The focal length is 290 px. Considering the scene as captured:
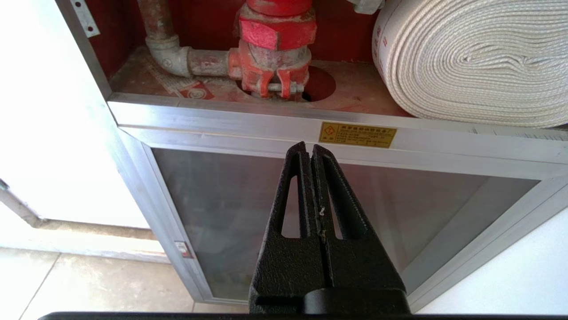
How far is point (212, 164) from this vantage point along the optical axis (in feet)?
1.421

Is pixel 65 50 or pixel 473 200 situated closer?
pixel 65 50

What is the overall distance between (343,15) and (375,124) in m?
0.186

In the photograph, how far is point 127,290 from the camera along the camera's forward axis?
3.624 ft

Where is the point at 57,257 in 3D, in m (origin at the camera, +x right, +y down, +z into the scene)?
(-0.955, 0.394, 1.179)

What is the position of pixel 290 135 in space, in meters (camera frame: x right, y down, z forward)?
(0.006, -0.036, 0.376)

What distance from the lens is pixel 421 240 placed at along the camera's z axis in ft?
1.859

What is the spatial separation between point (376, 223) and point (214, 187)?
29.9cm

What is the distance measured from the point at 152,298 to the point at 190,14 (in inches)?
41.78

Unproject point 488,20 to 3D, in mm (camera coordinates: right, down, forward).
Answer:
(211, -148, 293)

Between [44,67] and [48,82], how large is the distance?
3.7cm

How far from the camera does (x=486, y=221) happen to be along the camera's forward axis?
508mm

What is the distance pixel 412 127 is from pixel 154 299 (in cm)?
114.1

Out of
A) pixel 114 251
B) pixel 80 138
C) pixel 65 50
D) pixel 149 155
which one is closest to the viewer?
pixel 65 50

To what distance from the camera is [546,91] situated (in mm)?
335

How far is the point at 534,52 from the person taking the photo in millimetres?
312

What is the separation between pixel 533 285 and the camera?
0.507 metres

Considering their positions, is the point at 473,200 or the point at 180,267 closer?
the point at 473,200

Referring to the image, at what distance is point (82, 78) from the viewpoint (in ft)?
1.093

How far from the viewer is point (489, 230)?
0.531m

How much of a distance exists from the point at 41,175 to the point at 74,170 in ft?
0.444

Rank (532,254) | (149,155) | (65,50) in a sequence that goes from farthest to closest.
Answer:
(532,254) → (149,155) → (65,50)
